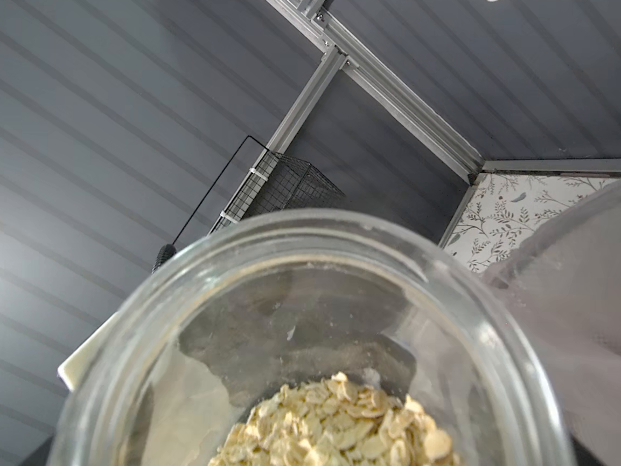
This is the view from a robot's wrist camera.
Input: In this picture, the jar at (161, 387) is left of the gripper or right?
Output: Left.
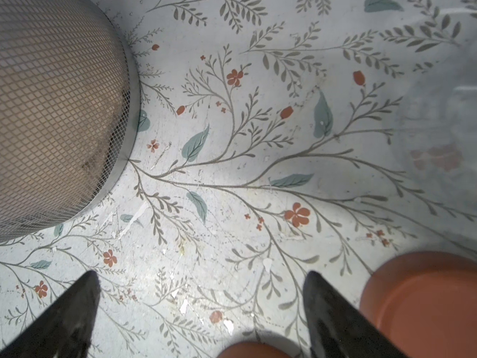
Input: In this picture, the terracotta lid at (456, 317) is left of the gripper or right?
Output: Right.
